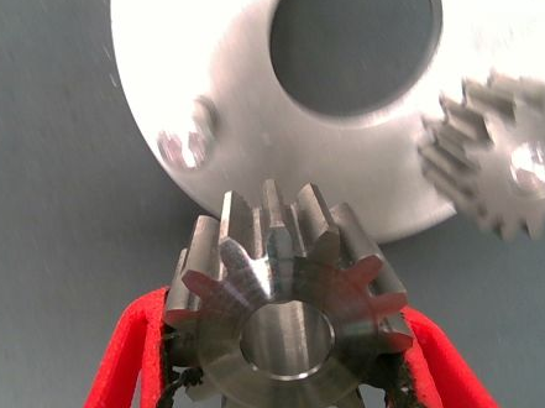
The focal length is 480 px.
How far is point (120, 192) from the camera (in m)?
0.166
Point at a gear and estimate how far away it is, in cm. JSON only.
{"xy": [287, 301], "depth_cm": 7.5}
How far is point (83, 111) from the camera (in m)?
0.154
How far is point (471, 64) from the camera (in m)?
0.149
